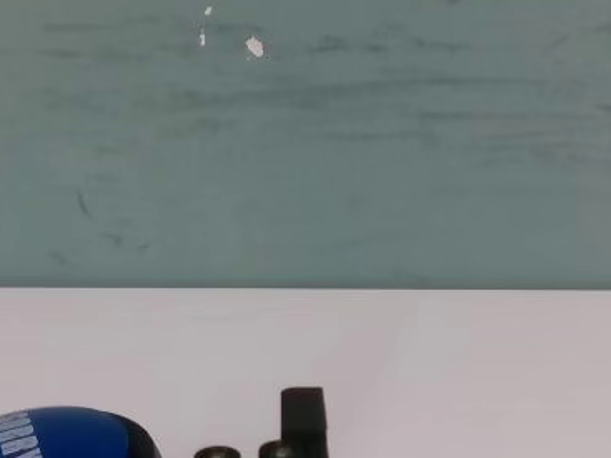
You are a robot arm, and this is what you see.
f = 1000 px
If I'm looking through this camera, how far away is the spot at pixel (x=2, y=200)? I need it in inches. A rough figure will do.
22 inches.

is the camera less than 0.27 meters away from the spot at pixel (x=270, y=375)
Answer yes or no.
No.

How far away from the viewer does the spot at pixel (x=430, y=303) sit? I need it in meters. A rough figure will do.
0.48 meters.

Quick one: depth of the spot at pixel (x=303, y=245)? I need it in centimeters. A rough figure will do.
51 centimeters.

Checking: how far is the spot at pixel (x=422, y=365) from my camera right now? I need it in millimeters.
417 millimeters.

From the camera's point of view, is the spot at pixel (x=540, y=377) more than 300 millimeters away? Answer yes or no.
Yes.

